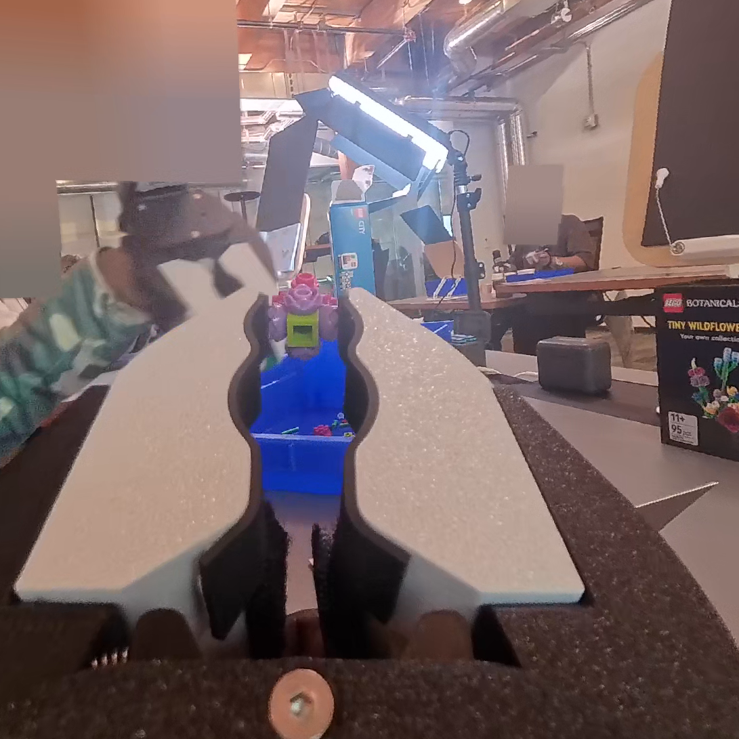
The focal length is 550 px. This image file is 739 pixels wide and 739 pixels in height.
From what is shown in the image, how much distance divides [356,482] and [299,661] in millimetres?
27

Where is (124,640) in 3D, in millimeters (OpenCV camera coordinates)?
(-29, 32, 64)

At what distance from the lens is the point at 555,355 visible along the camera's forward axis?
0.687 metres

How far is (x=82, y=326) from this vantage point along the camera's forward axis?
0.364m

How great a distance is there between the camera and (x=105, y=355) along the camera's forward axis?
381 millimetres

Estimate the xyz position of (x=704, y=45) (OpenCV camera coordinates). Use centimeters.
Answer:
(32.2, -31.8, 54.7)

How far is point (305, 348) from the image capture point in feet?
0.451

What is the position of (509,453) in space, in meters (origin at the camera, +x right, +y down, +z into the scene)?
(0.020, 0.012, 0.087)

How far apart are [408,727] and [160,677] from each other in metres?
0.023

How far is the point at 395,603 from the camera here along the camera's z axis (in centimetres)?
7.5

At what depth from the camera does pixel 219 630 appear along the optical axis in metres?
0.084

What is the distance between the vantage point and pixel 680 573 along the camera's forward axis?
0.073m

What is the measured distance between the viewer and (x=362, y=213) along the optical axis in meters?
1.003

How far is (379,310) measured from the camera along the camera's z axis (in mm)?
118
